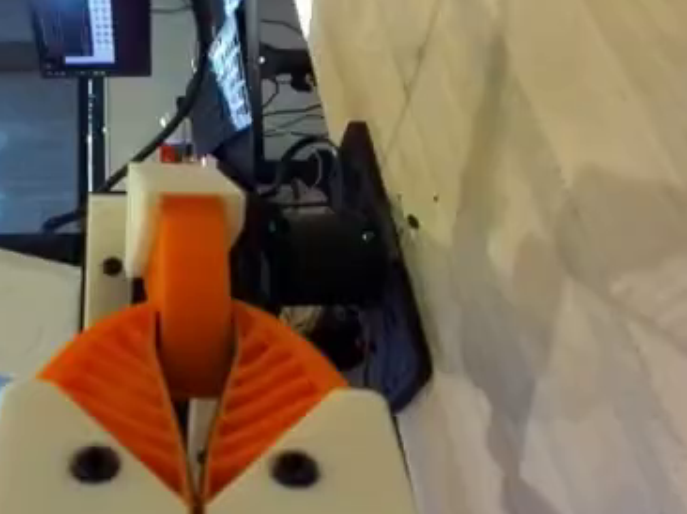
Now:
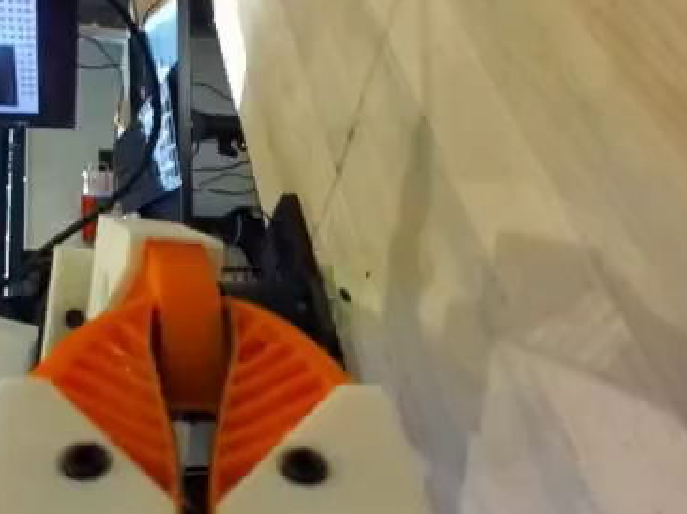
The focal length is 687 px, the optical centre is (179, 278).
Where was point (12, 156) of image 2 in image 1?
[91, 107]
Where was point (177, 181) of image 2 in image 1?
[247, 119]
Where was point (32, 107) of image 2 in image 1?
[108, 57]
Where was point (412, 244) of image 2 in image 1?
[482, 164]
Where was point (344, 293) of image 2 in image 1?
[412, 220]
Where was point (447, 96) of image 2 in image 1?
[520, 0]
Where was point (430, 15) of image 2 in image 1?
out of view
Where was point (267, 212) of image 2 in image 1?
[335, 142]
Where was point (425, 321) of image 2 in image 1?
[495, 244]
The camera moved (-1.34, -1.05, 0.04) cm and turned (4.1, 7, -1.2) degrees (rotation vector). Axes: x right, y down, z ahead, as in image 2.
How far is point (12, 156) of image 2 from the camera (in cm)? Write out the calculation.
In image 1: (91, 107)
Lens distortion: small
Corrected for the turn = (91, 107) rotated by (-4.1, -7, 1.2) degrees = (9, 152)
Parallax in y = 152 - 156 = -4 px, too small to triangulate
Depth: about 248.4 cm
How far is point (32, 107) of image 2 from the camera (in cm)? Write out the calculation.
In image 1: (108, 57)
Lens distortion: small
Corrected for the turn = (108, 57) rotated by (-4.1, -7, 1.2) degrees = (28, 104)
Parallax in x = 28 - 32 = -4 px, too small to triangulate
Depth: about 196.5 cm
